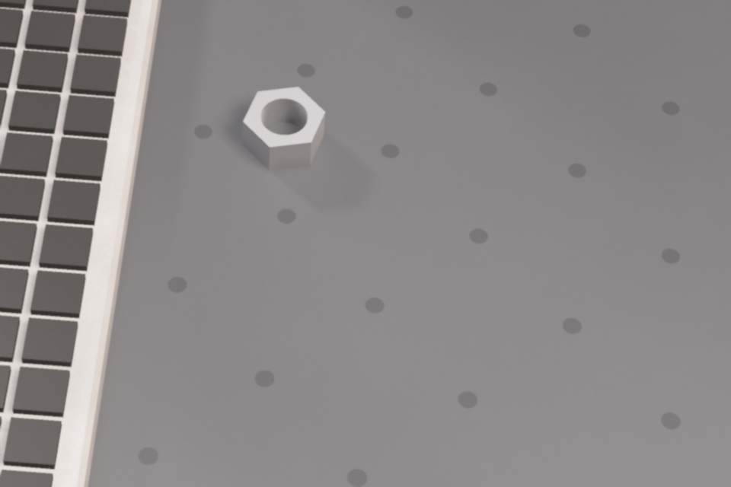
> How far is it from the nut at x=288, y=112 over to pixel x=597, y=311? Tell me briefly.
Roughly 13.4 centimeters in a straight line.
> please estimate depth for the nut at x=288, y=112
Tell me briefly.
75.5 centimeters from the camera.
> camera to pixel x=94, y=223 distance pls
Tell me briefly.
That's 71.0 centimeters.
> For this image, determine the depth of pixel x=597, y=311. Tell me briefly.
Pixel x=597, y=311 sits about 71.9 centimeters away.
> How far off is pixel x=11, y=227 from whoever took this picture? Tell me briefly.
Around 70.4 centimeters.
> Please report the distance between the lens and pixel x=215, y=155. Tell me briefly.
74.9 centimeters.
